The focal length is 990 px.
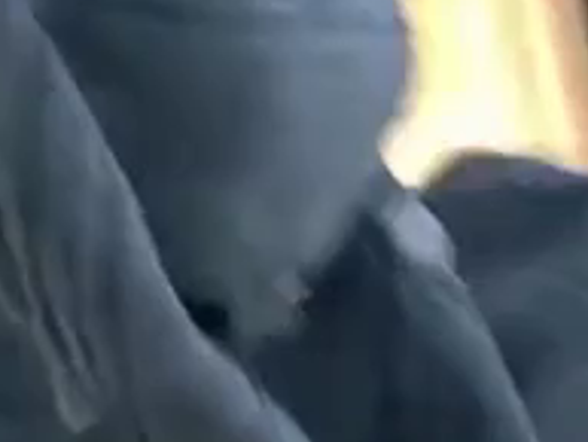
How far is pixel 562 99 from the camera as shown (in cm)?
44.5

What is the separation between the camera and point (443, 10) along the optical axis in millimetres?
452

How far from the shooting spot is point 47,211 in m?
0.13

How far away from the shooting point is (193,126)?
0.15 m

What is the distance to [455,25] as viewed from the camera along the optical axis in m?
0.45
